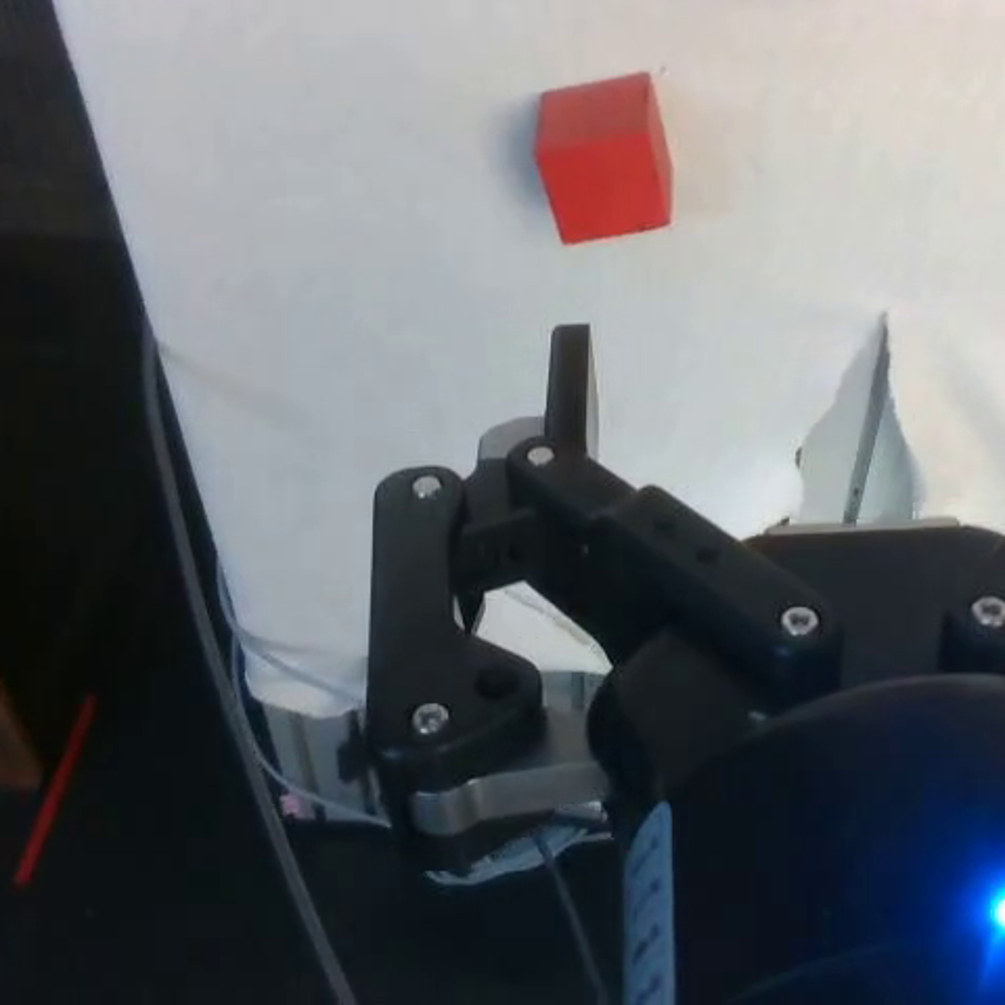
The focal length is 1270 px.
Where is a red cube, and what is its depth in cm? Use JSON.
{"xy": [601, 155], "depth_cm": 52.4}
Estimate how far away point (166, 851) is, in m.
1.033
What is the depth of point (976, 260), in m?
0.619
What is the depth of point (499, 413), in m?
0.699
